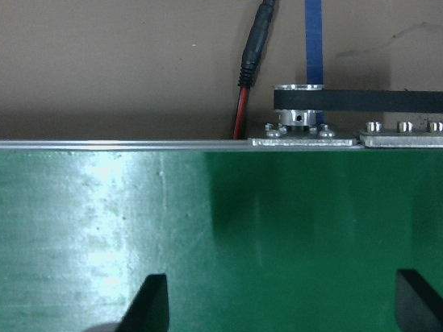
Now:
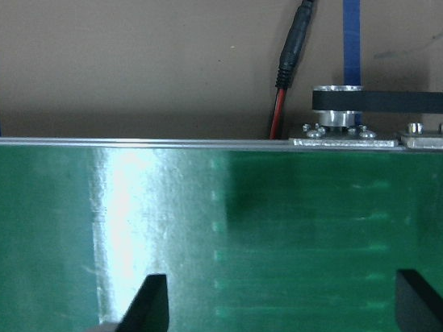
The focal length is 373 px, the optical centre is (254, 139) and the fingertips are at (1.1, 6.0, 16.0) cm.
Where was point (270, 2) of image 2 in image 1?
[232, 0]
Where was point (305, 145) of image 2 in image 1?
[264, 145]
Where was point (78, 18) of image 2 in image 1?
[31, 15]
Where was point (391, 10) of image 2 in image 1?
[352, 9]
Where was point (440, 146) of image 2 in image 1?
[397, 144]
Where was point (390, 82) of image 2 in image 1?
[353, 81]
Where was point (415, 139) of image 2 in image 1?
[373, 138]
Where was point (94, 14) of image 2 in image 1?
[49, 10]
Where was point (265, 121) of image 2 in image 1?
[227, 121]
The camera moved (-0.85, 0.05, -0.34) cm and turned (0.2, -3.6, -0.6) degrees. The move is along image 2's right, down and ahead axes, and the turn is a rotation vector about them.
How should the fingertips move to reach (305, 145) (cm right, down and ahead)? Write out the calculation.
Same point in image 1: (264, 145)
Lens distortion: small
Corrected for the turn = (264, 145) rotated by (-0.2, 3.6, 0.6) degrees = (287, 147)
Parallax in x = 287 - 305 = -18 px
Pixels from centre = 287 - 254 = 33 px
Depth = (focal length × move right - pixels from centre × move ahead) / parallax = (373 × (-0.85) - 33 × (-0.34)) / (-18) = (-317.05 - (-11.22)) / (-18) = -305.83 / (-18) = 17.0 cm
Right of the camera = (x - centre x) × depth / focal length = (305 - 254) × 17.0 / 373 = 2.3 cm
Down from the camera = (y - centre y) × depth / focal length = (145 - 139) × 17.0 / 373 = 0.3 cm
From the fingertips = (right, down, depth) - fingertips = (2.3, 0.3, 17.0) - (1.1, 6.0, 16.0) = (1.2, -5.7, 1.0) cm
Would the fingertips close on that exact spot? no
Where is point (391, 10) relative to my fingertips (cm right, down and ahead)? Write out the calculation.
Same point in image 1: (352, 9)
Lens distortion: small
Corrected for the turn = (352, 9) rotated by (-0.2, 3.6, 0.6) degrees = (379, 9)
Parallax in x = 379 - 391 = -12 px
Pixels from centre = 379 - 254 = 125 px
Depth = (focal length × move right - pixels from centre × move ahead) / parallax = (373 × (-0.85) - 125 × (-0.34)) / (-12) = (-317.05 - (-42.5)) / (-12) = -274.55 / (-12) = 22.9 cm
Right of the camera = (x - centre x) × depth / focal length = (391 - 254) × 22.9 / 373 = 8.4 cm
Down from the camera = (y - centre y) × depth / focal length = (10 - 139) × 22.9 / 373 = -7.9 cm
From the fingertips = (right, down, depth) - fingertips = (8.4, -7.9, 22.9) - (1.1, 6.0, 16.0) = (7.3, -13.9, 6.9) cm
Would the fingertips close on that exact spot? no
